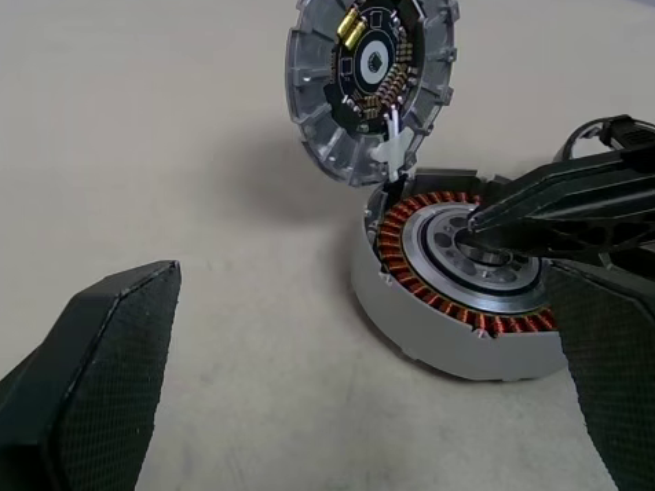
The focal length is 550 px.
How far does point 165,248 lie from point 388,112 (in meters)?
0.078

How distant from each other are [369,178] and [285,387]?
6.3 centimetres

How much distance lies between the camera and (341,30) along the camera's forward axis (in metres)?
0.135

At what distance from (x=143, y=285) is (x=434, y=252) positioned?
0.088 meters

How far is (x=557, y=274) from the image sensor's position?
0.096m

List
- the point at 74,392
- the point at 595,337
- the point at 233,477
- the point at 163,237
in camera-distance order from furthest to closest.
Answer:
the point at 163,237 > the point at 233,477 > the point at 595,337 > the point at 74,392

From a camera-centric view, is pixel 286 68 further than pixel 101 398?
Yes

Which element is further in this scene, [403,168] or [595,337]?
[403,168]

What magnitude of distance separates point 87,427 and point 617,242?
0.435ft

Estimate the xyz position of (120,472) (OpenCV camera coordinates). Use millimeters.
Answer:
(-27, 29, 68)

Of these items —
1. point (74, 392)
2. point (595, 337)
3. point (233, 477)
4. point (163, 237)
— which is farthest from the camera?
point (163, 237)

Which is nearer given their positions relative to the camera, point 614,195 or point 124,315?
point 124,315

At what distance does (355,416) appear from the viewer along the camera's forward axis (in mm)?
129

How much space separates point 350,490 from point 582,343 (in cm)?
5.8

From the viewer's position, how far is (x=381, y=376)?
0.139 meters

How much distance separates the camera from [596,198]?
0.137 meters

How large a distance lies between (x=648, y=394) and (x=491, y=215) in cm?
7.9

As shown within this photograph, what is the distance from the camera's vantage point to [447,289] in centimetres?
13.9

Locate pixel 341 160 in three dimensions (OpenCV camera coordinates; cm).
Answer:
(0.4, -2.3, 14.6)

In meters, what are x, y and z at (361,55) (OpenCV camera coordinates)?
(0.009, -0.051, 0.144)

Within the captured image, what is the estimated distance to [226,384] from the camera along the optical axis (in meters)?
0.129

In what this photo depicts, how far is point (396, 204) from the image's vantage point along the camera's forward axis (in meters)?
0.165

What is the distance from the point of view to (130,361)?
73 millimetres
